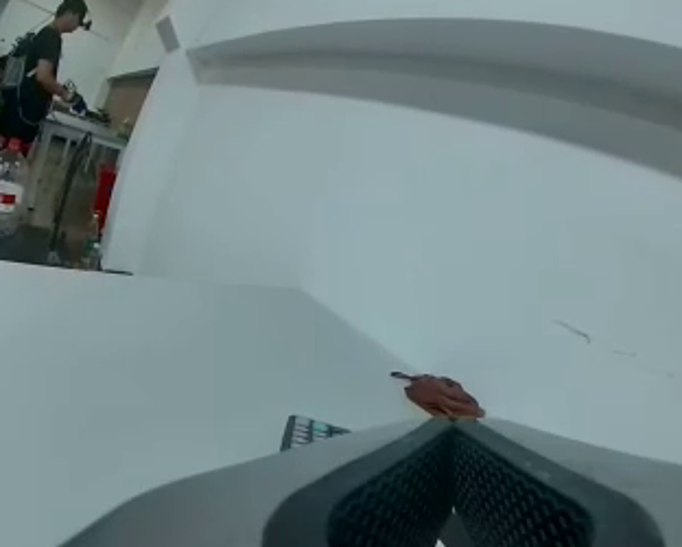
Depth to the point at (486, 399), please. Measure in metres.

0.555 m

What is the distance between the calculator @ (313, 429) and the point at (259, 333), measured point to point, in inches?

10.0 in

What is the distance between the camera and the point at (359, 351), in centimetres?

66.0 cm

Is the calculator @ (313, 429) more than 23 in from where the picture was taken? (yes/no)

no

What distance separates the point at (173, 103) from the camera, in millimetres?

1663 mm

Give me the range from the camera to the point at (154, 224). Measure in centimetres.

183.3 cm

